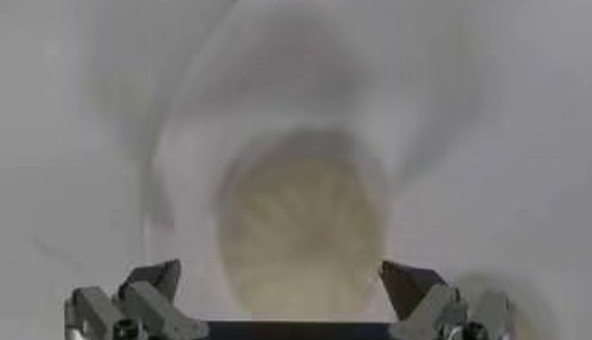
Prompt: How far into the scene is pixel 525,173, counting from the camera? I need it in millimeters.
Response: 288

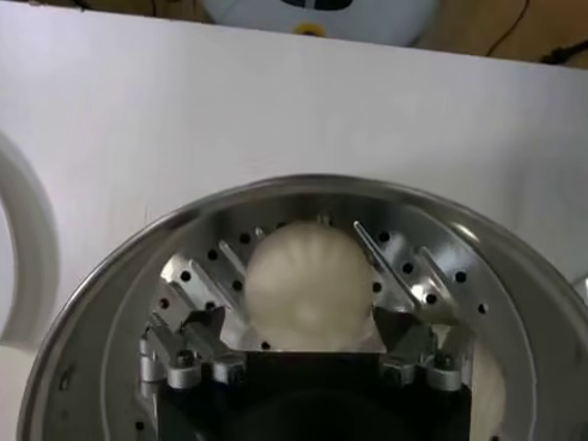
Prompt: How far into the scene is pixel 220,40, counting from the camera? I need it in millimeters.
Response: 379

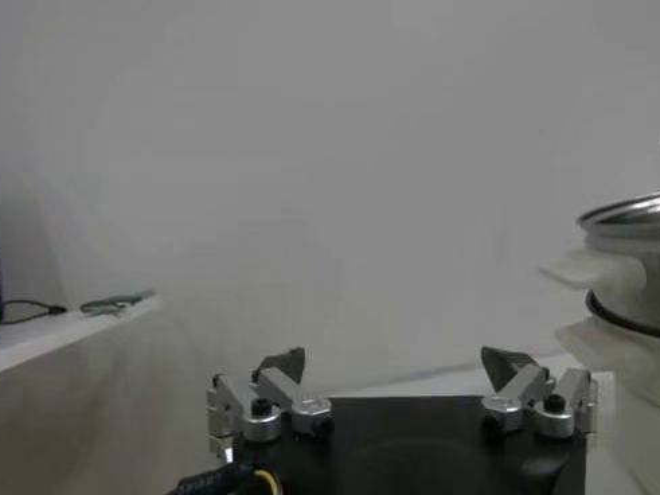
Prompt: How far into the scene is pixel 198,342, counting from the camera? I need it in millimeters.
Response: 739

